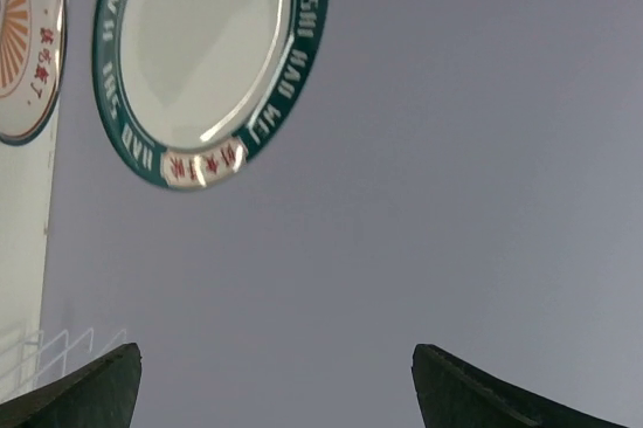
What's the forward offset of the orange sunburst at (1, 57) from the fingertips along the tool axis? Tell me briefly.
Answer: 31.4 cm along the approach axis.
Where's the orange sunburst at (1, 57) relative to the claw, left or right? Tell me briefly.
Answer: I'd say left.
